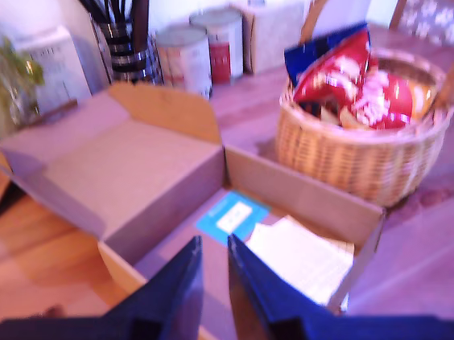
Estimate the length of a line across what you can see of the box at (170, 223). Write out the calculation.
Actual size ≈ 20.5 cm
Endpoints: (128, 292), (221, 142)
Size in the image = sqrt((221 - 128)^2 + (292 - 142)^2) = 176 px
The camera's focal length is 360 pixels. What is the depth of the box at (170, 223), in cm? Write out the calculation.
Depth = focal length * actual size / size in the image = 360 * 20.5 / 176 = 41.9 cm
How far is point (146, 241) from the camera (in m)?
0.407
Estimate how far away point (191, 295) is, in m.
0.105
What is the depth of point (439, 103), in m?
0.388
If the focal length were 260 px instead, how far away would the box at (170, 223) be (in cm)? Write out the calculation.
Depth = focal length * actual size / size in the image = 260 * 20.5 / 176 = 30.3 cm
